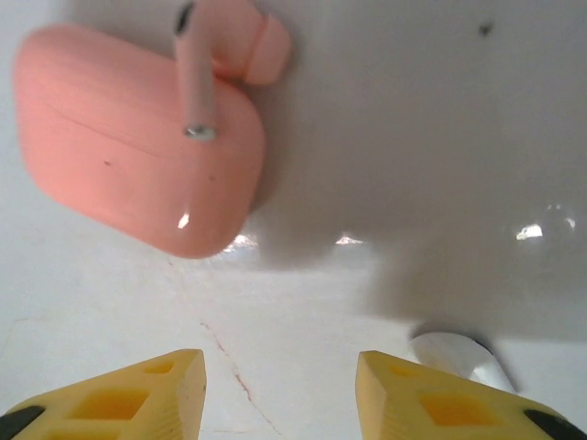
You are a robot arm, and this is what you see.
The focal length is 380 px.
Rotate the picture so its right edge becomes the top. Is the pink bud @ 244,44 now above or below the loose little white bud @ 456,353?

Below.

If a tool must reach the pink bud @ 244,44 from the side facing the loose little white bud @ 456,353, is that left or right, from the camera's view?

Right.

